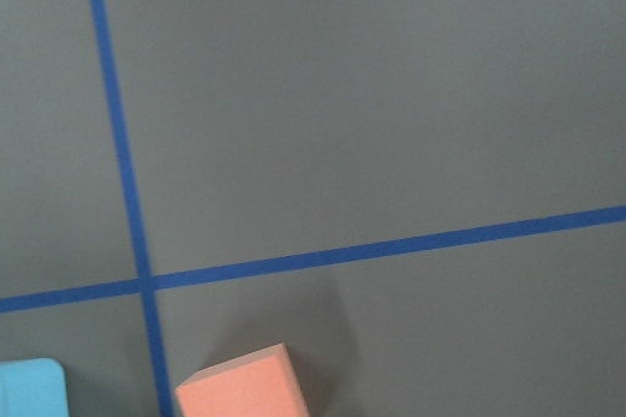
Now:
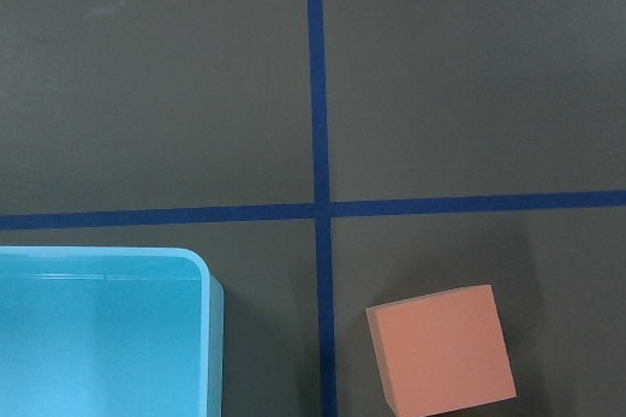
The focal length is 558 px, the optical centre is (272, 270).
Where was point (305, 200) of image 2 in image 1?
[128, 276]
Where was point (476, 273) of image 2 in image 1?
[292, 329]
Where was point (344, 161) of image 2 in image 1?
[160, 236]
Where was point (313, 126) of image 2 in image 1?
[127, 206]
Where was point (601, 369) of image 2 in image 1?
[418, 403]
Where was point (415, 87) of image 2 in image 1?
[218, 156]
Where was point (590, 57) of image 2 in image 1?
[378, 108]
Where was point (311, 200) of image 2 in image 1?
[134, 276]
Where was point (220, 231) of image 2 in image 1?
[53, 316]
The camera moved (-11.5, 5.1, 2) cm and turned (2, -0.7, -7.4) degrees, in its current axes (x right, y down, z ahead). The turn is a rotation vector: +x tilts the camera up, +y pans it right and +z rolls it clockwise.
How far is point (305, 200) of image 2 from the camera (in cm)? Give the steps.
Same point in image 1: (128, 276)
Lens distortion: small
With the camera's turn undone = (128, 276) rotated by (-2, 0.7, 7.4) degrees = (134, 277)
Shift in x = 134 - 305 = -171 px
Pixels from centre = 134 - 272 = -138 px
Depth = (focal length * move right - pixels from centre * move ahead) / shift = (558 * (-11.5) - (-138) * 2) / (-171) = (-6417 - (-276)) / (-171) = -6141 / (-171) = 35.9 cm
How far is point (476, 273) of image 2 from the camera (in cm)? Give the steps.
Same point in image 1: (292, 329)
Lens distortion: small
With the camera's turn undone = (292, 329) rotated by (-2, 0.7, 7.4) degrees = (290, 351)
Shift in x = 290 - 476 = -186 px
Pixels from centre = 290 - 272 = 18 px
Depth = (focal length * move right - pixels from centre * move ahead) / shift = (558 * (-11.5) - 18 * 2) / (-186) = (-6417 - 36) / (-186) = -6453 / (-186) = 34.7 cm
